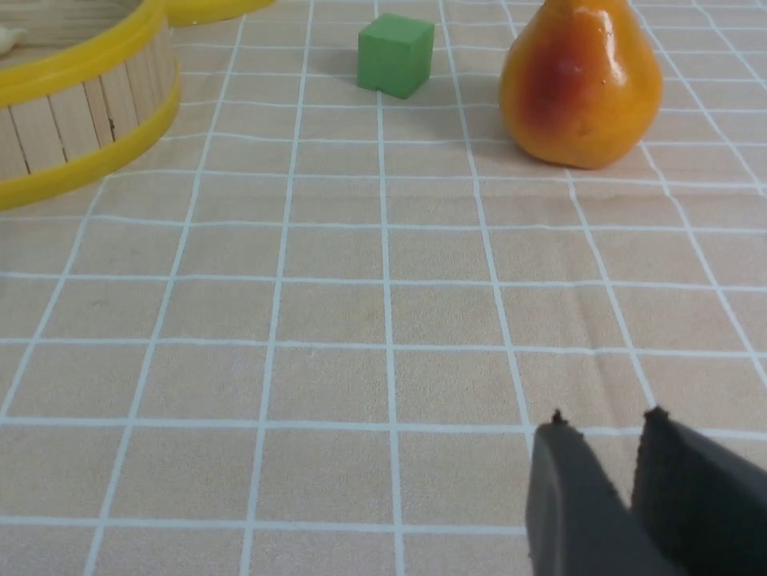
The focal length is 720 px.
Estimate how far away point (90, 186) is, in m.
0.384
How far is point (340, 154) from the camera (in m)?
0.403
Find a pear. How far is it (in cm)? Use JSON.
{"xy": [579, 80], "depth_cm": 34.8}
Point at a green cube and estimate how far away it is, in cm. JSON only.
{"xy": [395, 54], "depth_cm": 42.8}
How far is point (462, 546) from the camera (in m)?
0.235
